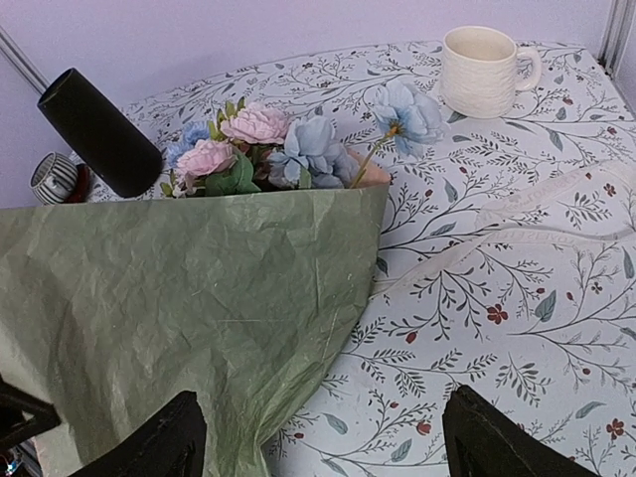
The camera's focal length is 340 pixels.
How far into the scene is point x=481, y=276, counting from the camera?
11.2 inches.
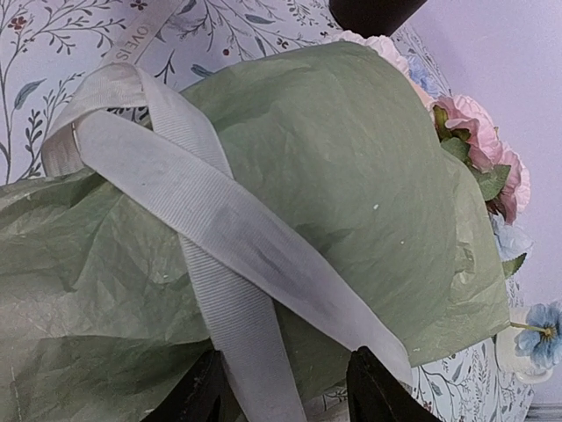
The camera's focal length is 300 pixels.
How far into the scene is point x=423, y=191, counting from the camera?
5.3 inches.
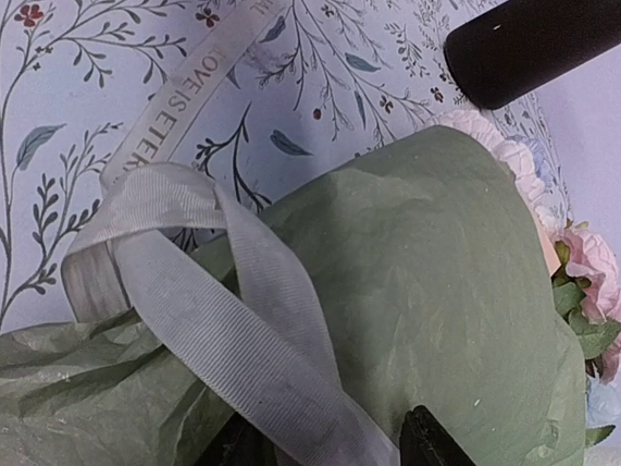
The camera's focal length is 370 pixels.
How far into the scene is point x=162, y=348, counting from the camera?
3.6 inches.
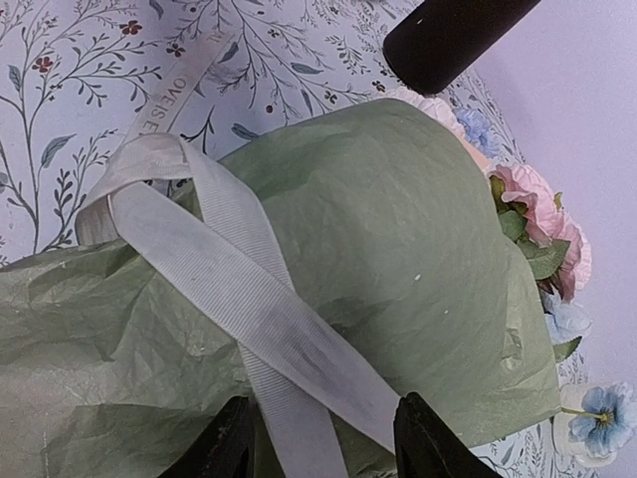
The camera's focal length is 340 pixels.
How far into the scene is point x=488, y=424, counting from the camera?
7.4 inches.
